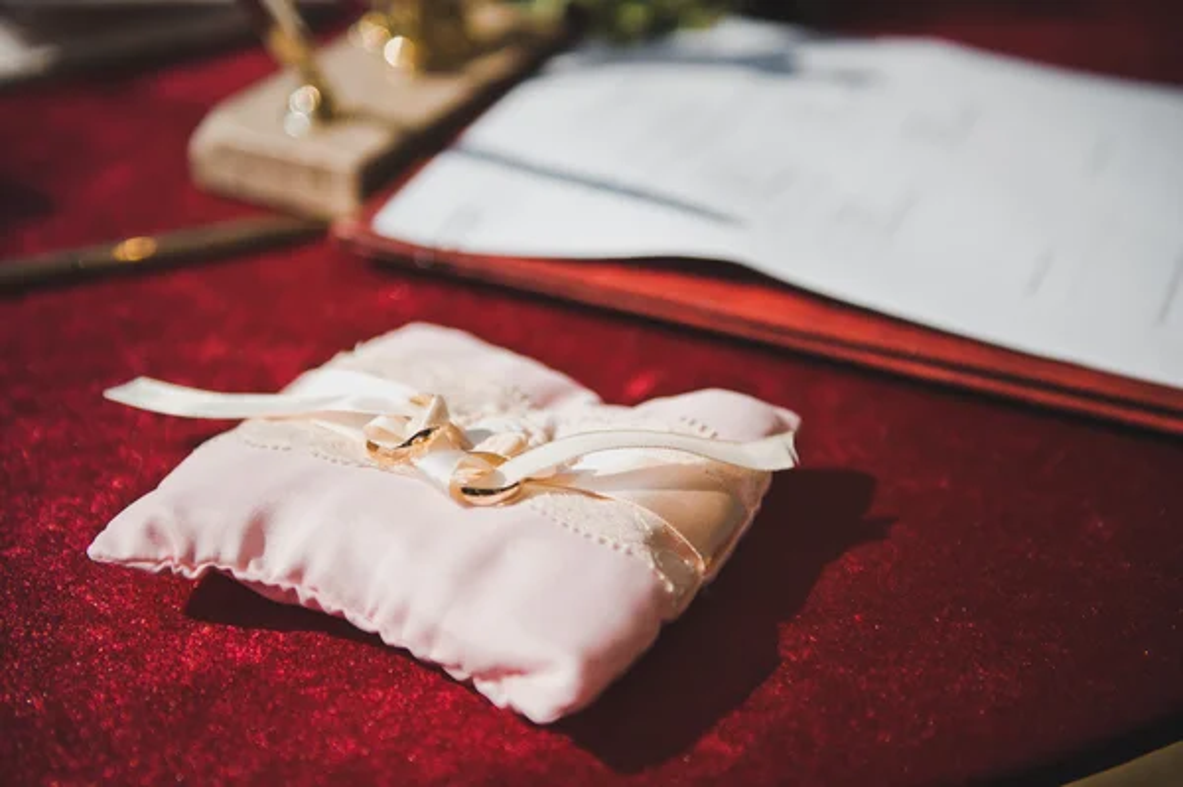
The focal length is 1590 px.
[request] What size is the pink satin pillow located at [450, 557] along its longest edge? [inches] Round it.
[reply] About 7 inches
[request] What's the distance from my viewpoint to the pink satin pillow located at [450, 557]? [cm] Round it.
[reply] About 45 centimeters
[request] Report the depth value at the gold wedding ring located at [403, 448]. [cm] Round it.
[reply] About 47 centimeters
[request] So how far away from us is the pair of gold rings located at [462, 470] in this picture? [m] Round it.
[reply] About 0.46 meters
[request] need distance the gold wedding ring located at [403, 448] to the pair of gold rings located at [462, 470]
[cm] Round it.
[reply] About 2 centimeters
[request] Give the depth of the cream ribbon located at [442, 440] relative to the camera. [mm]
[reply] About 476 millimeters
